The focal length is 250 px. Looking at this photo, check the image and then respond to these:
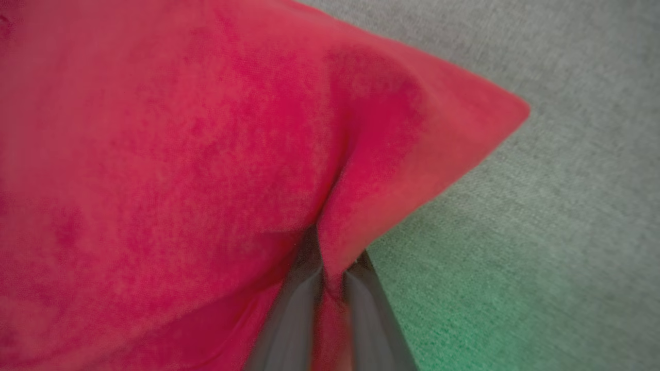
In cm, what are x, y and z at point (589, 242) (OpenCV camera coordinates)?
(8.5, 1.9, 8.0)

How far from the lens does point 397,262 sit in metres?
0.09

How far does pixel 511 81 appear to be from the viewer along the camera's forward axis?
3.42 inches

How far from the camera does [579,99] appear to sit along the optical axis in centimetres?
8.4

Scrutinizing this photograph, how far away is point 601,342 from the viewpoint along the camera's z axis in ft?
0.25

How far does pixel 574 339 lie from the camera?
7.9 cm

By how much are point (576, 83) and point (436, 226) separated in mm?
69

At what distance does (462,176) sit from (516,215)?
0.070ft

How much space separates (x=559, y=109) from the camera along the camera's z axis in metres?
0.08

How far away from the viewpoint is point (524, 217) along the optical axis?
0.08 m

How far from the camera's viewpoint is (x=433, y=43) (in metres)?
0.09

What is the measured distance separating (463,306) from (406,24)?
0.10 meters

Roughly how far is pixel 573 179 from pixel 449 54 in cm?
5.9

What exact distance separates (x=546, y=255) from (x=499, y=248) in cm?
1.5

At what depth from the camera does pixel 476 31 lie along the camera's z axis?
0.296ft

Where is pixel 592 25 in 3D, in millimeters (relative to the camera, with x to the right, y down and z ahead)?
(95, -58, 86)

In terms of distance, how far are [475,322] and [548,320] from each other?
2.3cm

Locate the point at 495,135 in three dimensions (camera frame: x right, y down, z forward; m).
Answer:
(0.055, -0.016, 0.084)
